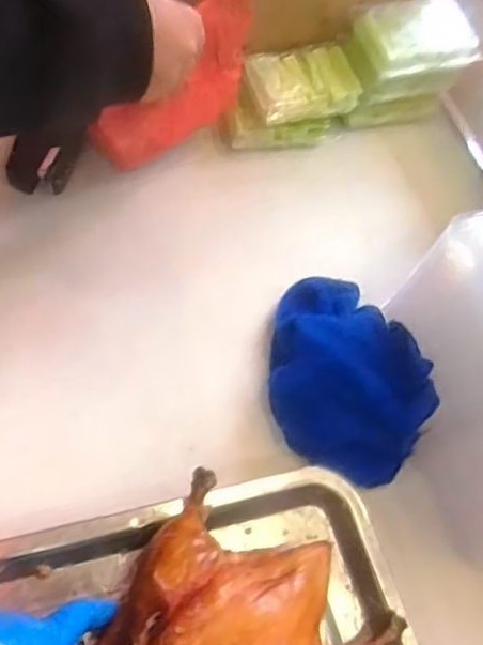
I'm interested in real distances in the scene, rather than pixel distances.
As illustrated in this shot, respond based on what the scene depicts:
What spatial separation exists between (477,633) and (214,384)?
0.914 ft

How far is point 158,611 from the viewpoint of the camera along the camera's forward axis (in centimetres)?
41.2

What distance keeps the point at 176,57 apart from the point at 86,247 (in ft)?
0.650

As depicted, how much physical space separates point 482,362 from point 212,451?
0.217m

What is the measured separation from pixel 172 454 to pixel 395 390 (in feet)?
0.604

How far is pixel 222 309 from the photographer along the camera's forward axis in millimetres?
621

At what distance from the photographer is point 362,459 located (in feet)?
1.780

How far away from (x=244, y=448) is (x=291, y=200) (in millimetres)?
260

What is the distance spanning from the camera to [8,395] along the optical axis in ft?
1.827

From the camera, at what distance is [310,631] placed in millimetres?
427

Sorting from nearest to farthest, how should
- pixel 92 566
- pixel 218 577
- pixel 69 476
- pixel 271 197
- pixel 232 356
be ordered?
pixel 218 577 < pixel 92 566 < pixel 69 476 < pixel 232 356 < pixel 271 197

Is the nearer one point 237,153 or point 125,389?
point 125,389

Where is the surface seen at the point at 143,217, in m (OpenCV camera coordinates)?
(-0.097, -0.100, 0.642)

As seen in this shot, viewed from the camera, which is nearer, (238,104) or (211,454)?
(211,454)

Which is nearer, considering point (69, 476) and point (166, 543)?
point (166, 543)

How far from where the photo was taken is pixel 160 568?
0.428 metres

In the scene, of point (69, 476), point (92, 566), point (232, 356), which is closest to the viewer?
point (92, 566)

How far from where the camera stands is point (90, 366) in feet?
1.905

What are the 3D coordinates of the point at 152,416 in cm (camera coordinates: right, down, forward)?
(-8.0, 8.3, 57.4)

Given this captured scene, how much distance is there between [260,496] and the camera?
0.514 metres

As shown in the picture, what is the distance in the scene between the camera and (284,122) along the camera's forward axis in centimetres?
68.4

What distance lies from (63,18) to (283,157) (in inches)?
12.73

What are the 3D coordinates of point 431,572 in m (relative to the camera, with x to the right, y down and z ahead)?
(0.148, 0.203, 0.571)
